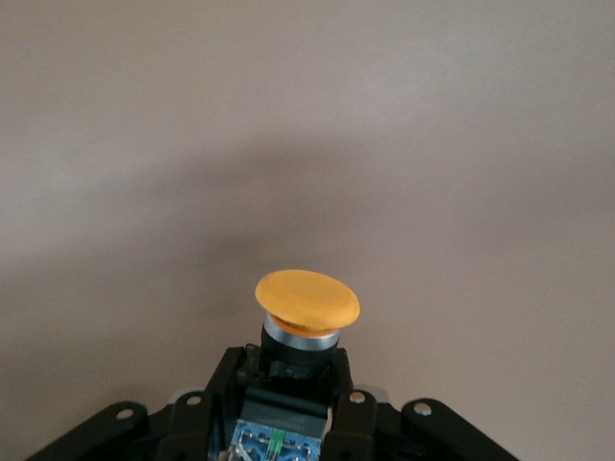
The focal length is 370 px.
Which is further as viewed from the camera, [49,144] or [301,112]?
[49,144]

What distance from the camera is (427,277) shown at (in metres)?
0.364

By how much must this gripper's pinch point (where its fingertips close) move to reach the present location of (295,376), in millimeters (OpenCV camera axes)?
(5, -4, -22)

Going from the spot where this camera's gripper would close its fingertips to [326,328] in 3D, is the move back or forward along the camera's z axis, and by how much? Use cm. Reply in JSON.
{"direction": "back", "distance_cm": 2.7}

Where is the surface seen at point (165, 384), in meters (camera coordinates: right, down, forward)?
(-0.164, 0.174, 0.420)

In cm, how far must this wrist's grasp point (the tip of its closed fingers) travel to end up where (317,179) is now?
21.1

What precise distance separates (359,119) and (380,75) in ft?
0.130

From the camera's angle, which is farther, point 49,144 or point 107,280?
point 107,280

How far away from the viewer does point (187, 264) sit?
0.377 metres

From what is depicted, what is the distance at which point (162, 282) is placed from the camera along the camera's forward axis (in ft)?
1.260

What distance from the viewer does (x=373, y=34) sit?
30.7 centimetres

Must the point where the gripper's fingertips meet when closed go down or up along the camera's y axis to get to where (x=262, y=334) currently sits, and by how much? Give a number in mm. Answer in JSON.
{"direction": "up", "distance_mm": 19}

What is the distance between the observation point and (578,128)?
0.317m

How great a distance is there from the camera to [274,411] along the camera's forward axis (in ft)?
0.461

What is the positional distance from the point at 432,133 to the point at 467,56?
6.6 centimetres

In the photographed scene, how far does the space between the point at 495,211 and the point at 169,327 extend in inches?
13.76

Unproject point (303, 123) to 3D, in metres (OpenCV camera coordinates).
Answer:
(-0.006, -0.097, 0.331)

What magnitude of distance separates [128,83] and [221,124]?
9.0cm

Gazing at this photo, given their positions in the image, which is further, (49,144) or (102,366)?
(102,366)

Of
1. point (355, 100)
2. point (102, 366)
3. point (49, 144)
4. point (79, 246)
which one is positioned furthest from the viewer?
point (102, 366)

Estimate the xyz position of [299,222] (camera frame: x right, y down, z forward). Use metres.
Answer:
(-0.010, -0.009, 0.357)

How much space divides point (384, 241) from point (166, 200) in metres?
0.214

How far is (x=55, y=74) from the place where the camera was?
0.332 metres

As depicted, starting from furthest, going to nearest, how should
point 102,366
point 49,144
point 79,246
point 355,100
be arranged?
point 102,366, point 79,246, point 49,144, point 355,100

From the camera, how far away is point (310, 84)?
0.321 meters

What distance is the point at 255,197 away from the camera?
352 mm

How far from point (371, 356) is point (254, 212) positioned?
195mm
